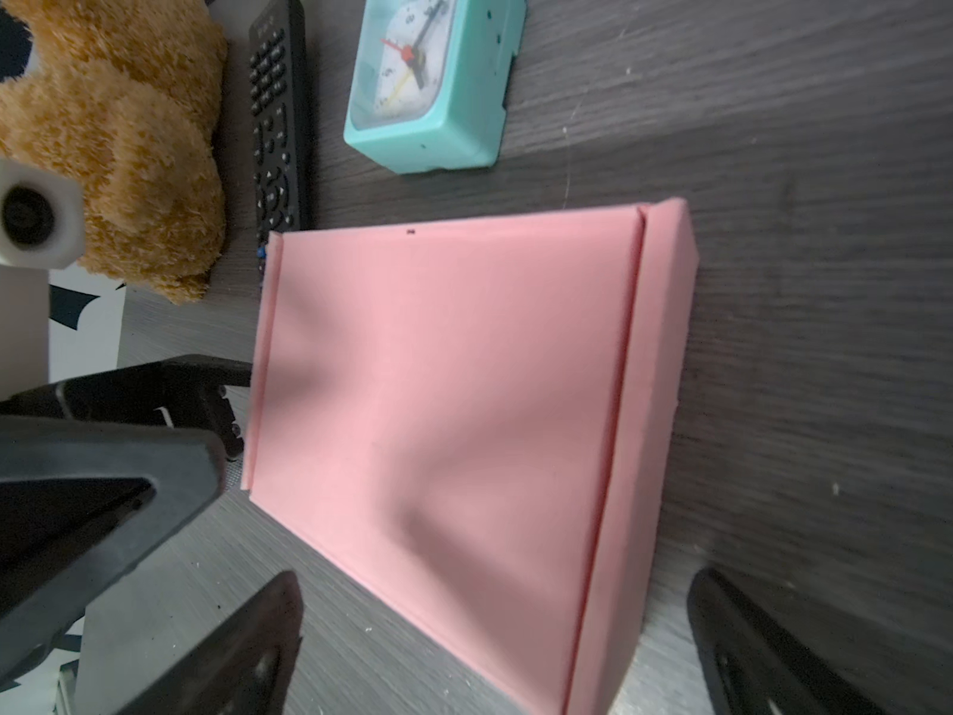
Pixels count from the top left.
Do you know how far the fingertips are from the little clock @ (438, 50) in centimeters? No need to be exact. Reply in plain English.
The gap is 16 centimetres.
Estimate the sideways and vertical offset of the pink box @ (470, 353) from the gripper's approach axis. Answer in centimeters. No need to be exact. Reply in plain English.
The alignment correction needed for the pink box @ (470, 353) in the tool frame is 1 centimetre to the left and 4 centimetres up.
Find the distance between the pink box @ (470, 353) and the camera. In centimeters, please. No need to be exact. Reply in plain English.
Roughly 11 centimetres.
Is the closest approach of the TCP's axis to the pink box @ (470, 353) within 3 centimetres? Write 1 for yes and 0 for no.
0
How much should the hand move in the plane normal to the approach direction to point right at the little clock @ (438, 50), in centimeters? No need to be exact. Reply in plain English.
Move the gripper 2 centimetres to the left and 11 centimetres up.
